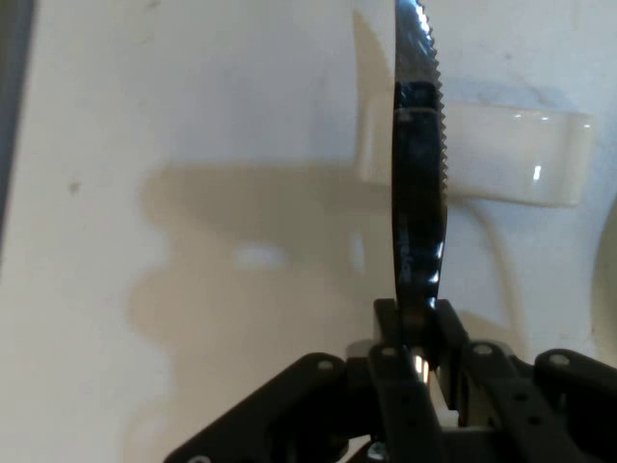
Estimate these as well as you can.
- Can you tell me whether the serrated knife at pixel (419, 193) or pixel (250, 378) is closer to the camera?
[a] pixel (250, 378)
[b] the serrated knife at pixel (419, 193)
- [b] the serrated knife at pixel (419, 193)
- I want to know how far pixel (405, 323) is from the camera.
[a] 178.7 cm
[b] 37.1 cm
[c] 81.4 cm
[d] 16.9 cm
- [d] 16.9 cm
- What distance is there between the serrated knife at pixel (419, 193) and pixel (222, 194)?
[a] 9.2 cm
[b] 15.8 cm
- [a] 9.2 cm
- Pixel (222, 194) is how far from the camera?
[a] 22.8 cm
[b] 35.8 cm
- [a] 22.8 cm
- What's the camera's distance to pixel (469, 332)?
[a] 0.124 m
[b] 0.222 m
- [b] 0.222 m
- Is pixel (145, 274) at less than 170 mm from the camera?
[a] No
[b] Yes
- [a] No
